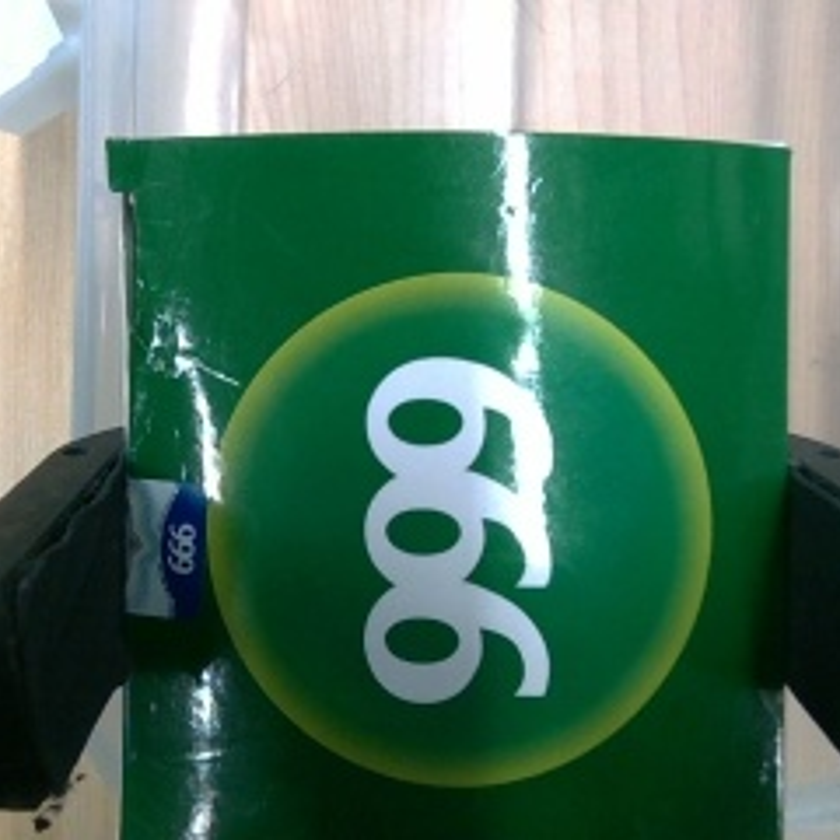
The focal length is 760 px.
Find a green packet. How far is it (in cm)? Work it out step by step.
Location: (460, 320)
Endpoints: (134, 486), (782, 486)
Size in pixels = 782 - 134 = 648 px
Real size ~ 7.0 cm
Distance from the camera = focal length * real size / size in pixels = 760 * 7.0 / 648 = 8.2 cm
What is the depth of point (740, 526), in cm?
8.1
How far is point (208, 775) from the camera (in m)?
0.08
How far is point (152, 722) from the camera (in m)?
0.08
